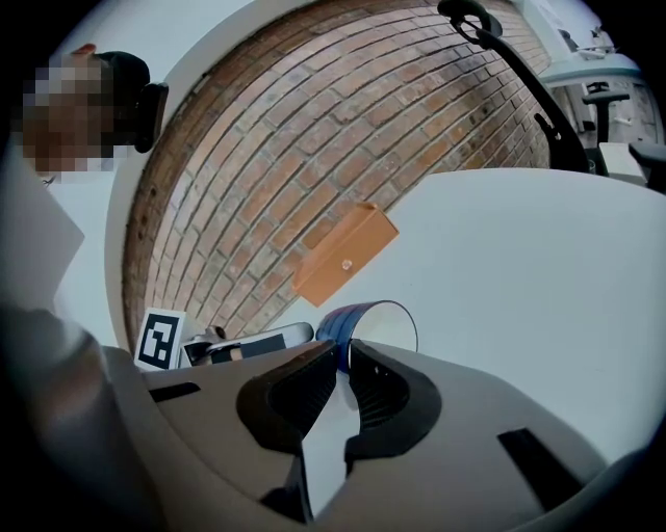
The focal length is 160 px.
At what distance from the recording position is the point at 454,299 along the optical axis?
0.138 meters

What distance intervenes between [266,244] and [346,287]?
26.1 centimetres

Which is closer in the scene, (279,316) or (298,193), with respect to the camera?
(298,193)

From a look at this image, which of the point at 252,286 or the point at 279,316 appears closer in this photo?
the point at 252,286

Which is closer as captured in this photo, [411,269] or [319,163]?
[411,269]

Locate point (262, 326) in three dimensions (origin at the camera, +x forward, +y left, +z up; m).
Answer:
(0.533, 0.284, -0.232)

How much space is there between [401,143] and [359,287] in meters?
0.394

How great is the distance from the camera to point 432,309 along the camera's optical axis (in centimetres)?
15.1

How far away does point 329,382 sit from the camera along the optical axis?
0.093 meters

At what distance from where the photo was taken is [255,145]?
316 millimetres

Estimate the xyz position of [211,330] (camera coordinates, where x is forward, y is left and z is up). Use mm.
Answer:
(146, 148, -77)

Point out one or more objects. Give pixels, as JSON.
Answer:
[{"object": "office chair", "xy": [520, 74]}, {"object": "cup", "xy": [340, 324]}]

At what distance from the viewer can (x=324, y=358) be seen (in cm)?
8.6

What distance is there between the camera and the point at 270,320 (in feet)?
1.717

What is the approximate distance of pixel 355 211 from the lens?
0.385m

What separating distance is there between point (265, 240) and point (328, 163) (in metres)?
0.264

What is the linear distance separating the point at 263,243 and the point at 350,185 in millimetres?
284

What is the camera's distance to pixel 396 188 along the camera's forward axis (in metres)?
0.394
